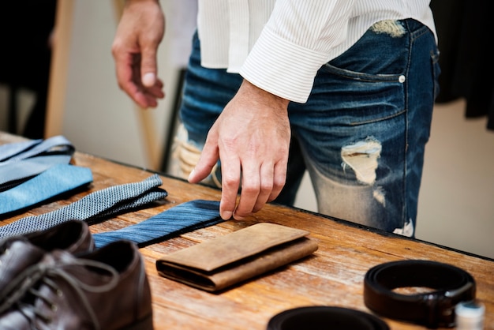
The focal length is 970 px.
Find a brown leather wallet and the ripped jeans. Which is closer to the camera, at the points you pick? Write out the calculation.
Brown leather wallet: at (237, 256), depth ≈ 107.8 cm
Ripped jeans: at (342, 126), depth ≈ 135.1 cm
Compare the depths: 107.8 < 135.1
Closer to the camera: brown leather wallet
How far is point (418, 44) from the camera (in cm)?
133.2
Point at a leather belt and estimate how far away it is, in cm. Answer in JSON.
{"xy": [421, 302], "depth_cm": 97.9}
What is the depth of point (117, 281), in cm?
92.9
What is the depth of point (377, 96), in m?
1.327
